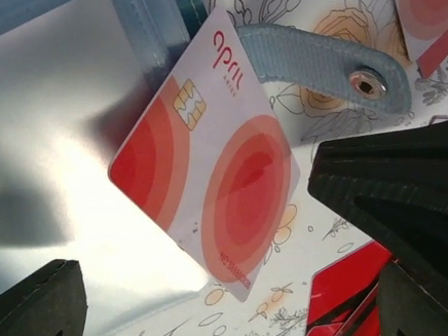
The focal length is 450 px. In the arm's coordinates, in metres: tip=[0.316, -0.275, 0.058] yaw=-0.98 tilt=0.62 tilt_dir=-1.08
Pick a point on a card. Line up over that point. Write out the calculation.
Card: at (202, 170)
Spot straight below the gripper: (177, 221)
Offset right in the image ≈ 0.012 m
Offset up in the image ≈ 0.007 m
Image right, in the arm's axes = (cos(yaw), sin(yaw)) = (cos(-0.98), sin(-0.98)) = (0.557, -0.830)
Image up, in the arm's axes = (-sin(yaw), cos(yaw)) = (0.830, 0.557)
Move = offset right × image right + offset up × image up = 0.012 × (0.557, -0.830) + 0.007 × (0.830, 0.557) = (0.012, -0.006) m
Target = tip + move = (0.316, -0.275) + (0.012, -0.006) = (0.328, -0.281) m
Length of the move = √(0.012² + (-0.006)²) = 0.013 m
Lined up already (within 0.02 m)? 0.013 < 0.02, so yes
